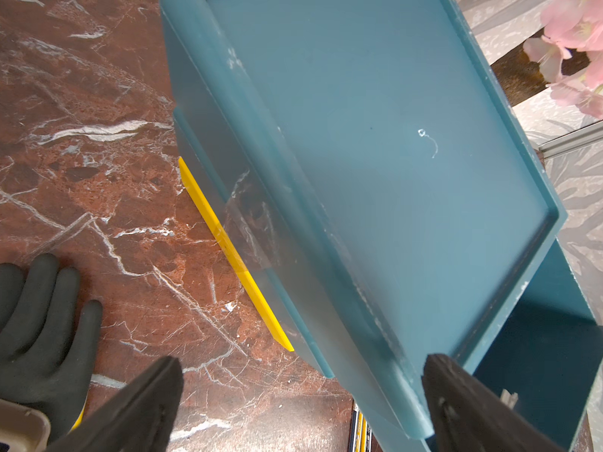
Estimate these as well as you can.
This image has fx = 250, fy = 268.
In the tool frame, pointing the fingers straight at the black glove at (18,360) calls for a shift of 23 cm to the left and 9 cm down.
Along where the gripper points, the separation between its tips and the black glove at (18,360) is 7 cm.
